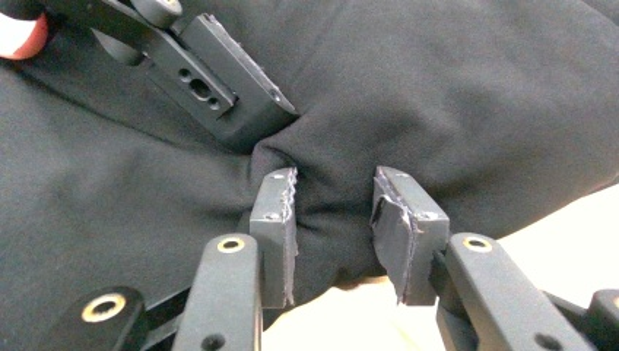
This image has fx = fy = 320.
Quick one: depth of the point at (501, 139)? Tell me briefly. It's 0.124 m away.
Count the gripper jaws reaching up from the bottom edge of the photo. Two jaws.
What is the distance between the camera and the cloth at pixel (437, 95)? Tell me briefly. Somewhere near 0.128 m.
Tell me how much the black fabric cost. I can't tell from the photo what the fabric cost.
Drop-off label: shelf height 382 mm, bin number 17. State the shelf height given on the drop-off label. The shelf height on the label is 382 mm.
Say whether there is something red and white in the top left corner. Yes, part of a red and white object shows in the top left corner.
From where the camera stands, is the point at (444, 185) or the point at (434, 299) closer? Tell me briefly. Closer: the point at (434, 299)
